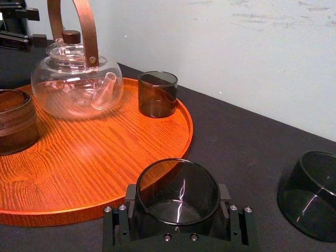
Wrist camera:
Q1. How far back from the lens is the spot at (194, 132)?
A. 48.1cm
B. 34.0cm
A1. B

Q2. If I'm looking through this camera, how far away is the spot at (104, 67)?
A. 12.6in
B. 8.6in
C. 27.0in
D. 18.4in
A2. A

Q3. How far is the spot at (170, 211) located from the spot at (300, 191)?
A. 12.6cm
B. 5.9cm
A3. A

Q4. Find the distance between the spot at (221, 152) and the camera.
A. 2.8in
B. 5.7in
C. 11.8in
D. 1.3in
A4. C

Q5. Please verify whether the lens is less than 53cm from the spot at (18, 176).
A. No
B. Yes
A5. B

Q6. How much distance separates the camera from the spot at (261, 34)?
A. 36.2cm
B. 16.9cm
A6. A

